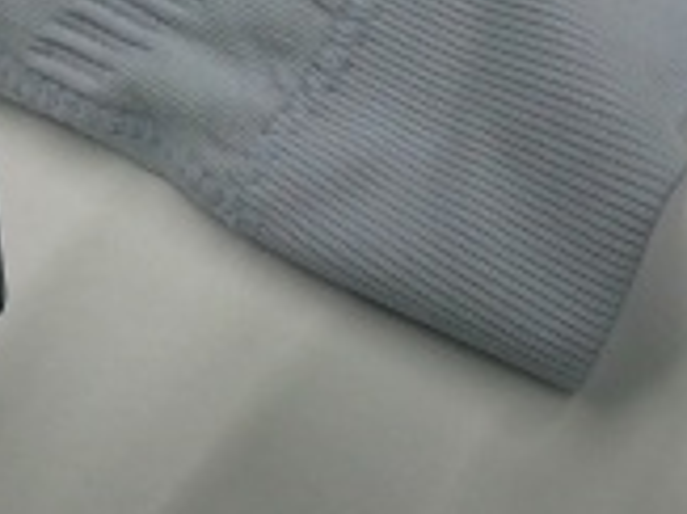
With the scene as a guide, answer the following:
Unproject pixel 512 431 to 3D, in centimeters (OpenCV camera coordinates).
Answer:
(2.2, 2.3, 12.3)

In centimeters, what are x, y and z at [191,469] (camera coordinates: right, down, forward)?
(-2.0, 2.8, 12.3)

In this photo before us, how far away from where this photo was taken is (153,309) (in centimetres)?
13.7

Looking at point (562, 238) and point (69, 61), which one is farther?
point (69, 61)

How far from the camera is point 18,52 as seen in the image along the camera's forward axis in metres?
0.152

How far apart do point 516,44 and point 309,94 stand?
32mm

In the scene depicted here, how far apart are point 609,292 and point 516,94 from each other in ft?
0.097

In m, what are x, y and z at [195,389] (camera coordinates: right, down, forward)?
(-0.021, 0.019, 0.130)

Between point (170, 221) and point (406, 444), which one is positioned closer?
point (406, 444)

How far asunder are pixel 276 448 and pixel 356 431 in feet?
0.036

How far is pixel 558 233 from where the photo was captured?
0.121 m

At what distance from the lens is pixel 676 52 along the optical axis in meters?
0.155

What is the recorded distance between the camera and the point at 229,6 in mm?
142

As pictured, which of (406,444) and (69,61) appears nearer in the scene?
(406,444)

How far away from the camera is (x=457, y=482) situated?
0.120m

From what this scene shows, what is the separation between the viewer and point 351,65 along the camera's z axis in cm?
13.7

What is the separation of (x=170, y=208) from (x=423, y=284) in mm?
45

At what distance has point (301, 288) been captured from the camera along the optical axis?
13.7 centimetres

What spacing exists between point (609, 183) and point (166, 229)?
2.67 inches

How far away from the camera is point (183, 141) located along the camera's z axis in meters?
0.145
